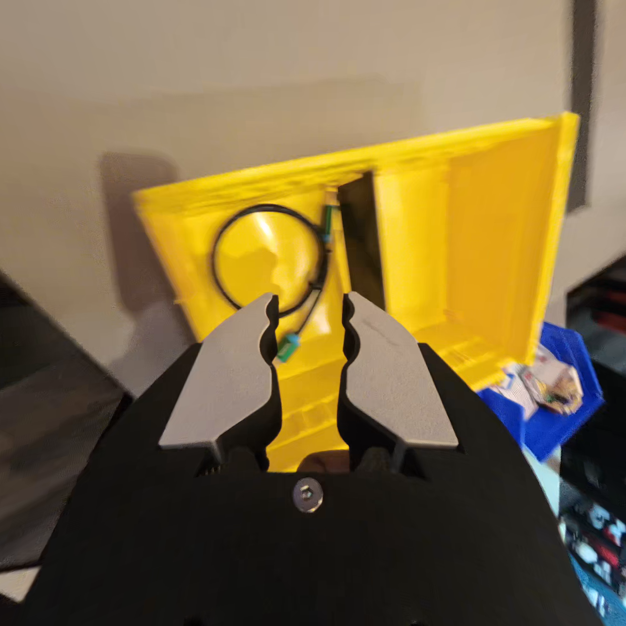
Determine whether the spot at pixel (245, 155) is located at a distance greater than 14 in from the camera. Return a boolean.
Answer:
false
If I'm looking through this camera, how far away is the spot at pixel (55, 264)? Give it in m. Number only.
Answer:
0.199
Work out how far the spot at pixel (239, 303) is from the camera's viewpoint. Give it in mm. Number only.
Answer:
249
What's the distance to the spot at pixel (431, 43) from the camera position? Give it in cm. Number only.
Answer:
23.5
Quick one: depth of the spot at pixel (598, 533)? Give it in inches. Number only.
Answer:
126.4
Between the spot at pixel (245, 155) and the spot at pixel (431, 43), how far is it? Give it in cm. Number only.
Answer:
19.8
